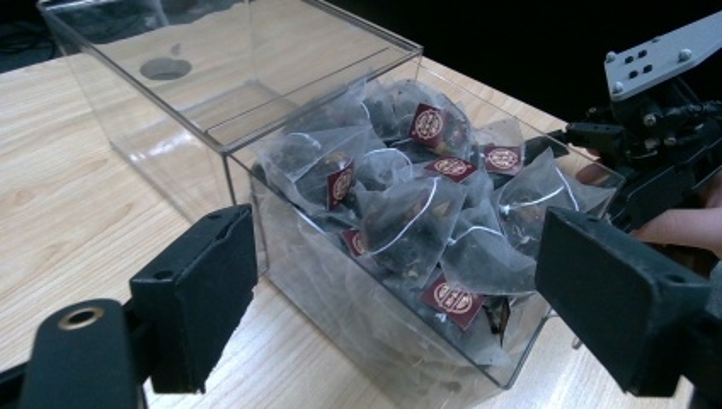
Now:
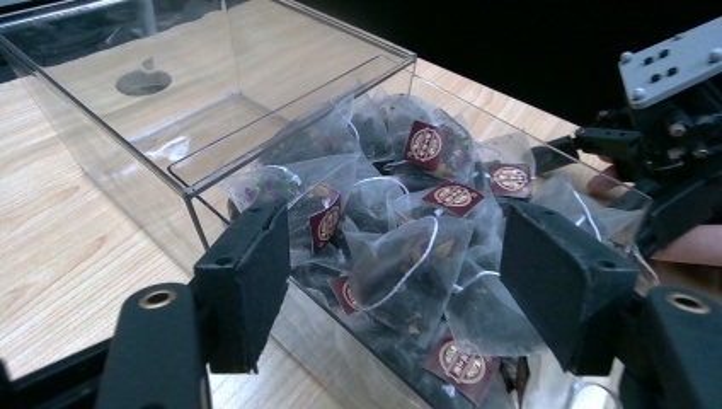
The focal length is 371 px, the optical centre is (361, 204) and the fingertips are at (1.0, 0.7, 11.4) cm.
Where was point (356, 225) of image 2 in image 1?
[366, 188]
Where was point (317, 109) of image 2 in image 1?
[333, 90]
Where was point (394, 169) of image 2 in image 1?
[400, 147]
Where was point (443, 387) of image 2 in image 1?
[436, 315]
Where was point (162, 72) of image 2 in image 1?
[183, 60]
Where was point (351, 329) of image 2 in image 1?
[363, 266]
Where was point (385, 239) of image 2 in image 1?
[390, 194]
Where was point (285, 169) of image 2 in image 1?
[307, 136]
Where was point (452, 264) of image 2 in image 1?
[447, 222]
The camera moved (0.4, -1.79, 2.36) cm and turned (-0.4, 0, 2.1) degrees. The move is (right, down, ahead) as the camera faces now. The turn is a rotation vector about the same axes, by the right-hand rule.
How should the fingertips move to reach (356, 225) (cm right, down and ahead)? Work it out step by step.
Same point in image 1: (366, 188)
Lens distortion: small
With the camera's turn undone = (366, 188) rotated by (0.4, 0, -2.1) degrees = (365, 185)
Shift in y = 185 - 225 = -40 px
Pixels from centre = 185 - 204 = -19 px
Depth = (focal length * move down - pixels from centre * move ahead) / shift = (371 * (-1.79) - (-19) * 2.36) / (-40) = (-664.09 - (-44.84)) / (-40) = -619.25 / (-40) = 15.5 cm
Right of the camera = (x - centre x) * depth / focal length = (356 - 361) * 15.5 / 371 = -0.2 cm
Down from the camera = (y - centre y) * depth / focal length = (225 - 204) * 15.5 / 371 = 0.9 cm
From the fingertips = (right, down, depth) - fingertips = (-0.2, 0.9, 15.5) - (1.0, 0.7, 11.4) = (-1.2, 0.2, 4.1) cm
Is that point where the fingertips would close? no
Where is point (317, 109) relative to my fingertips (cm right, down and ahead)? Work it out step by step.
Same point in image 1: (333, 90)
Lens distortion: small
With the camera's turn undone = (333, 90) rotated by (0.4, 0, -2.1) degrees = (329, 88)
Shift in y = 88 - 109 = -21 px
Pixels from centre = 88 - 204 = -116 px
Depth = (focal length * move down - pixels from centre * move ahead) / shift = (371 * (-1.79) - (-116) * 2.36) / (-21) = (-664.09 - (-273.76)) / (-21) = -390.33 / (-21) = 18.6 cm
Right of the camera = (x - centre x) * depth / focal length = (317 - 361) * 18.6 / 371 = -2.2 cm
Down from the camera = (y - centre y) * depth / focal length = (109 - 204) * 18.6 / 371 = -4.8 cm
From the fingertips = (right, down, depth) - fingertips = (-2.2, -4.8, 18.6) - (1.0, 0.7, 11.4) = (-3.2, -5.5, 7.2) cm
Is that point where the fingertips would close? no
